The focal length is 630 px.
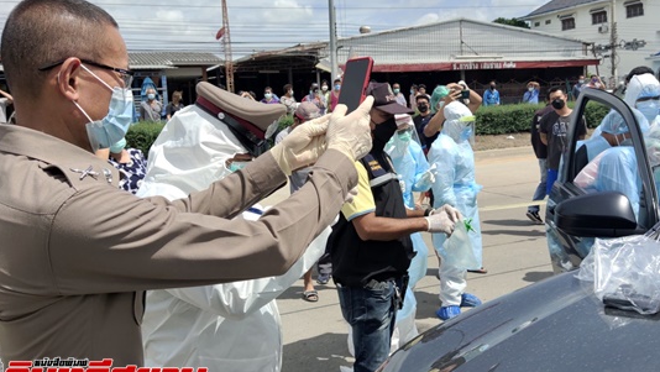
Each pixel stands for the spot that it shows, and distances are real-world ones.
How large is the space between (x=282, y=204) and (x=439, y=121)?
5.89m

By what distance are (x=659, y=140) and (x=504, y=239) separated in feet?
13.6

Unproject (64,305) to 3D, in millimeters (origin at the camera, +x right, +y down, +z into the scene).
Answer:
(-572, 260, 1397)

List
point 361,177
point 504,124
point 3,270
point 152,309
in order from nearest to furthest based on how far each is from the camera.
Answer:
point 3,270 → point 152,309 → point 361,177 → point 504,124

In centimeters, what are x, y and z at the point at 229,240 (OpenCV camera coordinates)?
(-22, 12, 138)

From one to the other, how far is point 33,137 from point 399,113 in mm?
2256

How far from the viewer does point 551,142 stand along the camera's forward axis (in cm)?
819

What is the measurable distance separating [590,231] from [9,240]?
1983mm

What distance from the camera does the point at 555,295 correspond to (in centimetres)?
198

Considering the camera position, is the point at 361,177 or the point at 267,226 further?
the point at 361,177

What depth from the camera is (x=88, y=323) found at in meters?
1.43

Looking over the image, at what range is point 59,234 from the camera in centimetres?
130

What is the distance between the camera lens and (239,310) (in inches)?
81.3

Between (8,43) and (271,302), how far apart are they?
1249 mm

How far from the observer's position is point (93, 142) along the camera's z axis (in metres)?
1.62

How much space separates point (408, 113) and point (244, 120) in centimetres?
138

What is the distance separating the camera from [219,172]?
2.39 metres

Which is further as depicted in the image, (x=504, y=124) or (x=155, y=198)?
(x=504, y=124)

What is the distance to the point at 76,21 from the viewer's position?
1540mm

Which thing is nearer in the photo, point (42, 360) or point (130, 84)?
point (42, 360)

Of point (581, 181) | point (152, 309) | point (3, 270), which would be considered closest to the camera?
point (3, 270)

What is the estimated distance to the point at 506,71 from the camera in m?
39.7

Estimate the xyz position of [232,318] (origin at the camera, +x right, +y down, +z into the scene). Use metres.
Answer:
(-0.32, 0.44, 2.10)
